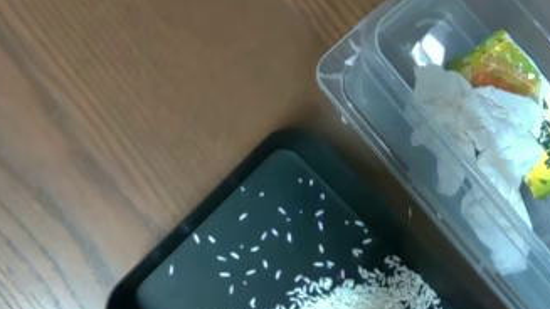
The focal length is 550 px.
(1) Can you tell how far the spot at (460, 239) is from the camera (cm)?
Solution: I'd estimate 42.0 cm.
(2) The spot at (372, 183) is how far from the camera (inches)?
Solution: Estimated at 16.6 in.
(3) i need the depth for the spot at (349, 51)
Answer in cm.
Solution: I'd say 43.1 cm.
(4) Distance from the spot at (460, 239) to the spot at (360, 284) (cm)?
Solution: Roughly 8.6 cm.
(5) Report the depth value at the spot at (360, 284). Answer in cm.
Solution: It's about 40.8 cm away.
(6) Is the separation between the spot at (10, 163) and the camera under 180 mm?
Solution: no
